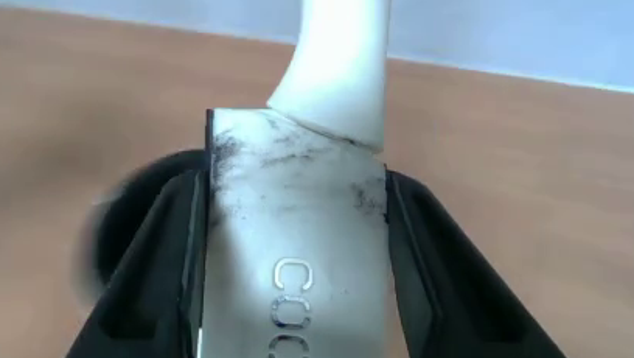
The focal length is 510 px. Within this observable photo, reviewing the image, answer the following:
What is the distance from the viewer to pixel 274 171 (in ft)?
0.46

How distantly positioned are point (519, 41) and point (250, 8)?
39.8 centimetres

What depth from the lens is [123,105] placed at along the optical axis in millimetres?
767

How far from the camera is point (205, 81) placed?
0.78 m

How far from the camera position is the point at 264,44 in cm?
83.3

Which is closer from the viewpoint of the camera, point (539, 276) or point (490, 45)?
point (539, 276)

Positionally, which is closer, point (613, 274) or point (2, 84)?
point (613, 274)

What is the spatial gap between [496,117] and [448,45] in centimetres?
12.6

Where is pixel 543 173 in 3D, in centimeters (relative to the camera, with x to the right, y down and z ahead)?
(23.9, -0.5, 57.1)

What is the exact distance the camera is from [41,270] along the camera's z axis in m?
0.56

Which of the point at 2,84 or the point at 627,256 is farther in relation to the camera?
the point at 2,84

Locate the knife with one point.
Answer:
(297, 246)

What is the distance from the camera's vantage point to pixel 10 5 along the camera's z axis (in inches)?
41.41

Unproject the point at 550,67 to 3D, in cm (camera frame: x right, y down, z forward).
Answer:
(28.3, -13.6, 66.0)

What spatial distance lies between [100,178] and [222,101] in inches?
7.78

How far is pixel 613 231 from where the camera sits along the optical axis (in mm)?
512

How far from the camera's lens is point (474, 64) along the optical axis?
2.303 feet

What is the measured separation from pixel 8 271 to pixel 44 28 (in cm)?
63.6
